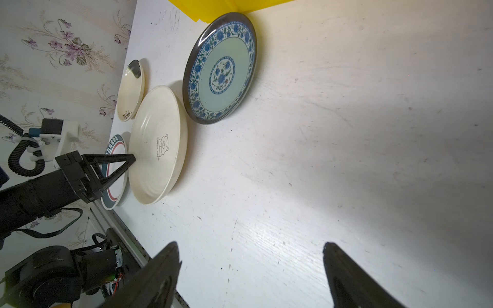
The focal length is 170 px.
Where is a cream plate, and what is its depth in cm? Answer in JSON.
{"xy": [131, 92], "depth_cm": 47.9}
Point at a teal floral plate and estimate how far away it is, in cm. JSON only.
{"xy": [219, 67], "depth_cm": 26.4}
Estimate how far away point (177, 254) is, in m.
0.09
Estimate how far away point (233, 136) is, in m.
0.23
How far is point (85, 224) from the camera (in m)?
0.58
